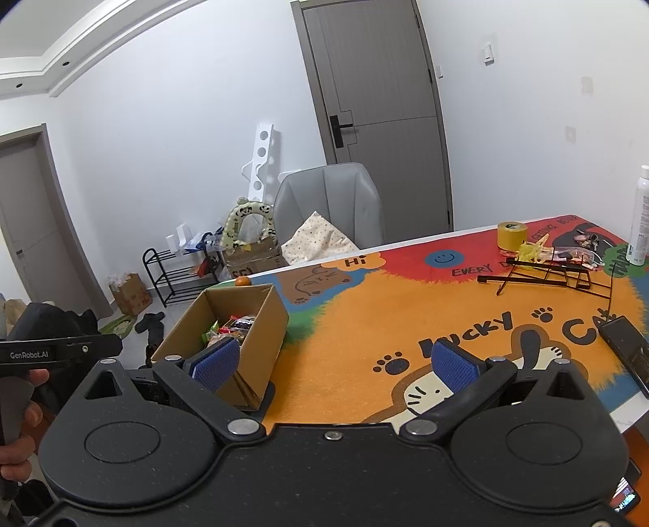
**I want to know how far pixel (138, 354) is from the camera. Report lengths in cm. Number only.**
175.2

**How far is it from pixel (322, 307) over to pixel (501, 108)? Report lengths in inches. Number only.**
47.9

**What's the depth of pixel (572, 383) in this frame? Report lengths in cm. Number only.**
6.5

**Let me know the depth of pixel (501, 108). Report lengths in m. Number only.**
1.084

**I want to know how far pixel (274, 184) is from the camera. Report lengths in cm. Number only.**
205.4

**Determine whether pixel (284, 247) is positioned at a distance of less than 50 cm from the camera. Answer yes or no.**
No.

